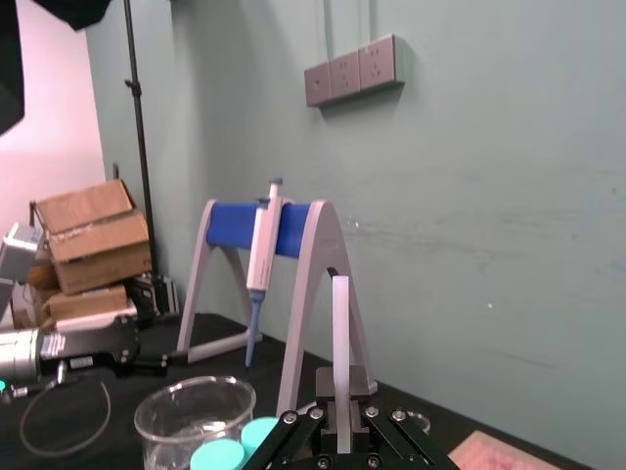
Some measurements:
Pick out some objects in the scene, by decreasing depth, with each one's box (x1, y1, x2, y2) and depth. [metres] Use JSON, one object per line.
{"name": "black light stand", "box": [124, 0, 178, 323], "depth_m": 1.694}
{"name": "cardboard box", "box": [35, 180, 152, 295], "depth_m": 1.673}
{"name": "cardboard box", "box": [55, 300, 137, 333], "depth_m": 1.583}
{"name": "cardboard box", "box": [44, 285, 127, 321], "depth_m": 1.577}
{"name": "wall power socket", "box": [304, 34, 405, 107], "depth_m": 0.763}
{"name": "clear glass beaker", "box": [407, 410, 431, 435], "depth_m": 0.391}
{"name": "clear glass beaker", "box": [134, 377, 256, 470], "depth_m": 0.336}
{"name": "turquoise cap", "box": [242, 417, 278, 459], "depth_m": 0.262}

